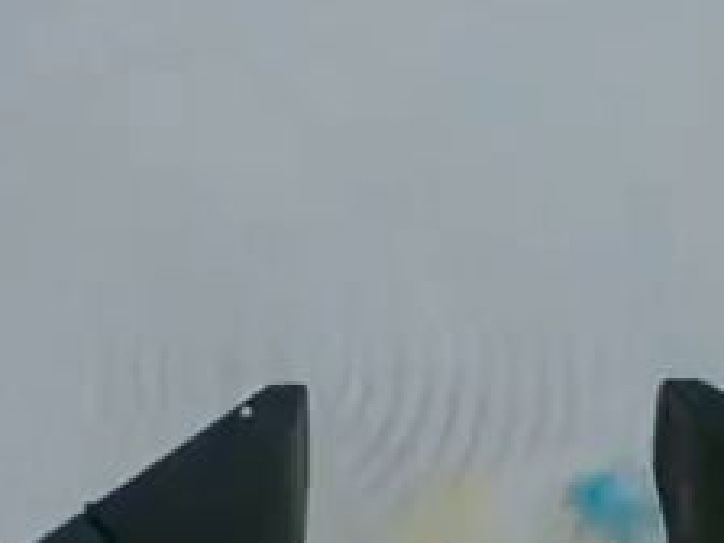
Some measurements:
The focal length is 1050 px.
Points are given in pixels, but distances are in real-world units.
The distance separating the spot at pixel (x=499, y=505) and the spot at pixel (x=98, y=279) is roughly 0.096 m.
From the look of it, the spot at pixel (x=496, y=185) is 0.229 m from the camera.
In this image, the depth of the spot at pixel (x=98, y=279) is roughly 0.224 m.
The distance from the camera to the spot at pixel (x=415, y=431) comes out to 0.208 m.
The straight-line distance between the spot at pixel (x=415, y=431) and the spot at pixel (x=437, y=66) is 0.087 m.
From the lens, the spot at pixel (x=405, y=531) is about 0.200 m away.
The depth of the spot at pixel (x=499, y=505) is 0.201 m.
